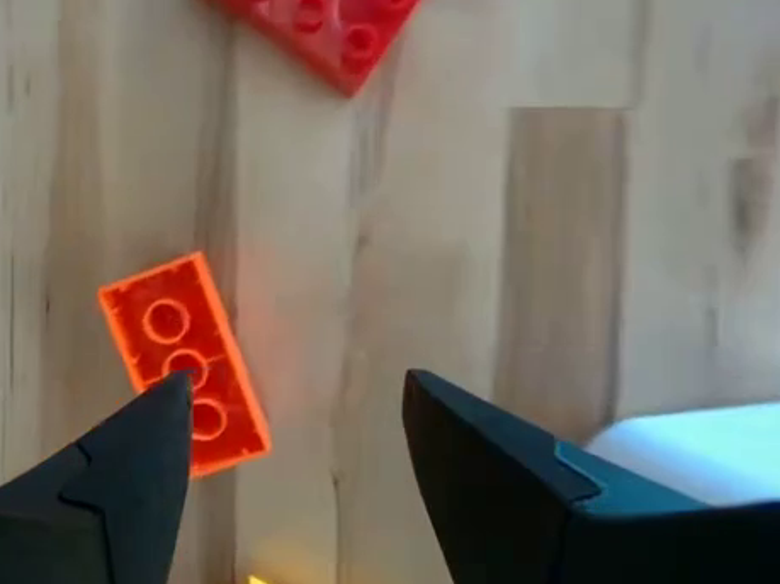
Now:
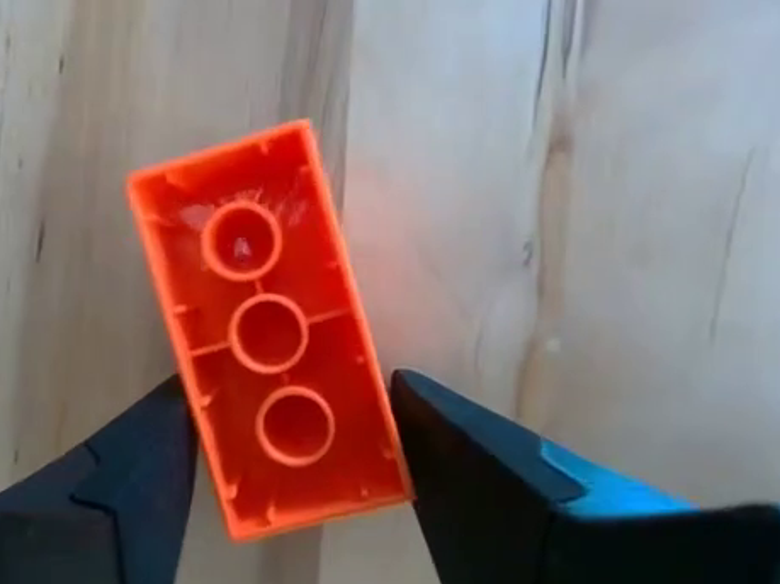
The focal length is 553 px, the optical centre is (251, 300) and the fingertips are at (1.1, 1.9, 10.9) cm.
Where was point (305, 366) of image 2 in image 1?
[206, 387]
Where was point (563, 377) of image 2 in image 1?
[368, 372]
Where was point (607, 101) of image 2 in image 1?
[389, 215]
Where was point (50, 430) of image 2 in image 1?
[64, 419]
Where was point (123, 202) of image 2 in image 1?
[96, 303]
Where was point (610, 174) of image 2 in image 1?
[391, 255]
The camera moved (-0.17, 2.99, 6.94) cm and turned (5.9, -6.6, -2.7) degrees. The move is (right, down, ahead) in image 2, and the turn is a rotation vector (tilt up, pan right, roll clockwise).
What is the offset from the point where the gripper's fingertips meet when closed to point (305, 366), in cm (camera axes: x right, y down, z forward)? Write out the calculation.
In image 1: (206, 387)
Lens distortion: small
Corrected for the turn = (206, 387) rotated by (-5.9, 6.6, 2.7) degrees = (264, 445)
Disparity in y = 445 - 366 = 79 px
Pixels from centre = 445 - 300 = 145 px
Depth = (focal length * move down - pixels from centre * move ahead) / disparity = (553 * 2.99 - 145 * 6.94) / 79 = (1653.47 - 1006.3) / 79 = 647.17 / 79 = 8.2 cm
Right of the camera = (x - centre x) * depth / focal length = (305 - 251) * 8.2 / 553 = 0.8 cm
Down from the camera = (y - centre y) * depth / focal length = (366 - 300) * 8.2 / 553 = 1.0 cm
From the fingertips = (right, down, depth) - fingertips = (0.8, 1.0, 8.2) - (1.1, 1.9, 10.9) = (-0.3, -0.9, -2.7) cm
If I closed now, would that point be between the fingertips? no
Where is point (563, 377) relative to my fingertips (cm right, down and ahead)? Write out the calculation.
In image 1: (368, 372)
Lens distortion: small
Corrected for the turn = (368, 372) rotated by (-5.9, 6.6, 2.7) degrees = (434, 442)
Disparity in x = 434 - 563 = -129 px
Pixels from centre = 434 - 251 = 183 px
Depth = (focal length * move right - pixels from centre * move ahead) / disparity = (553 * (-0.17) - 183 * 6.94) / (-129) = (-94.01 - 1270.02) / (-129) = -1364.03 / (-129) = 10.6 cm
Right of the camera = (x - centre x) * depth / focal length = (563 - 251) * 10.6 / 553 = 6.0 cm
Down from the camera = (y - centre y) * depth / focal length = (377 - 300) * 10.6 / 553 = 1.5 cm
From the fingertips = (right, down, depth) - fingertips = (6.0, 1.5, 10.6) - (1.1, 1.9, 10.9) = (4.9, -0.4, -0.3) cm
If I closed now, would that point be between the fingertips? maybe
